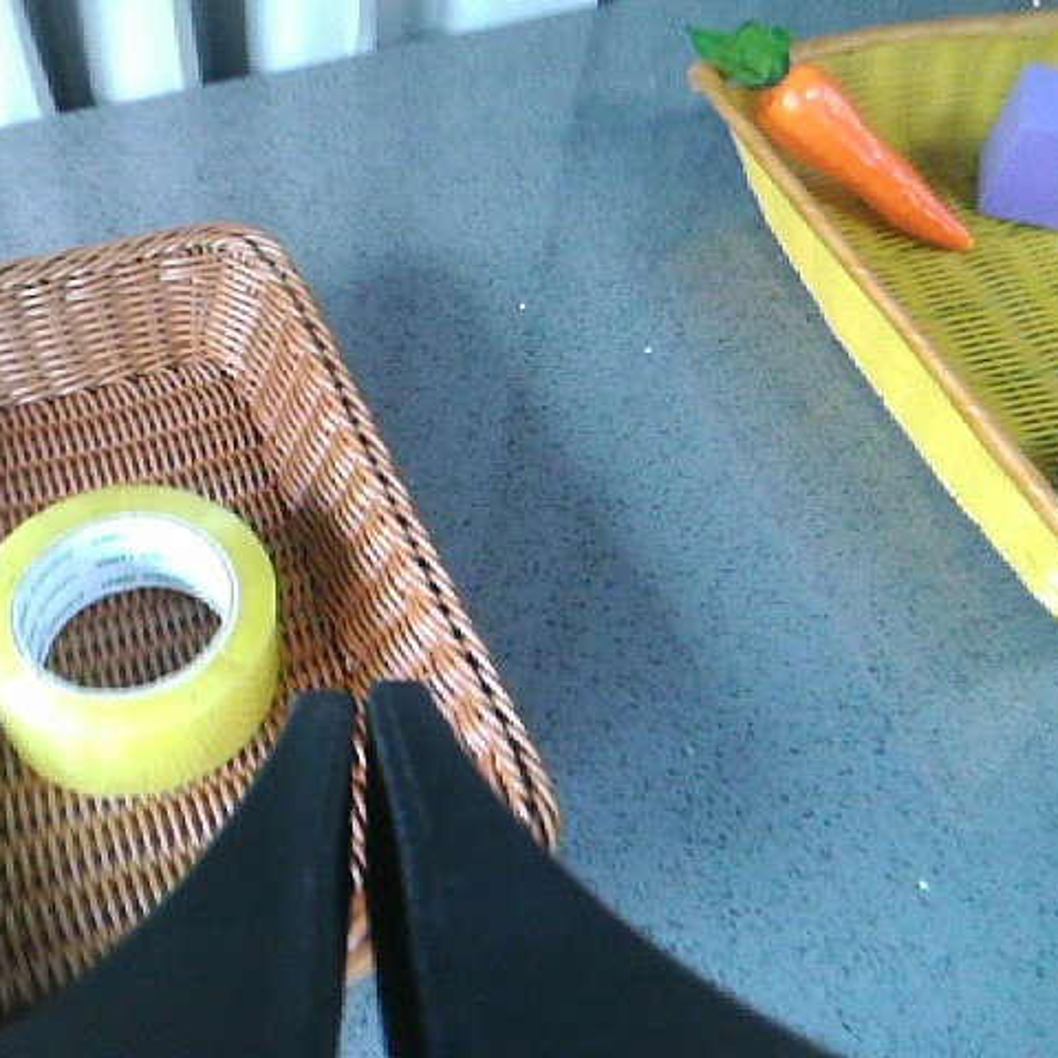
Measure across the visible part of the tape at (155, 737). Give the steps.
Actual size ≈ 11.3 cm
Edges: (111, 490), (134, 791)
Size in pixels = √((134 − 111)² + (791 − 490)²) = 302 px
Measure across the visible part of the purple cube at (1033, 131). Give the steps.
Actual size ≈ 8.5 cm
Edges: (1033, 65), (1033, 223)
Size in pixels = 223 − 65 = 158 px
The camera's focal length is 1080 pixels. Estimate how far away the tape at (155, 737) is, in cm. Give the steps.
Distance = focal length × actual size ÷ size in pixels = 1080 × 11.3 ÷ 302 = 40.4 cm
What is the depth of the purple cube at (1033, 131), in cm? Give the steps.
Distance = focal length × actual size ÷ size in pixels = 1080 × 8.5 ÷ 158 = 58.1 cm
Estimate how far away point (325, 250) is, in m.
0.613
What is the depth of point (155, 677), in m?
0.432
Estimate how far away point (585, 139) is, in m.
0.672
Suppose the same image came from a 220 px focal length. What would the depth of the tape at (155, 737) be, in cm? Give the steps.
Distance = focal length × actual size ÷ size in pixels = 220 × 11.3 ÷ 302 = 8.2 cm
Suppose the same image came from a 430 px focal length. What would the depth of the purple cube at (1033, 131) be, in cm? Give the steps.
Distance = focal length × actual size ÷ size in pixels = 430 × 8.5 ÷ 158 = 23.1 cm
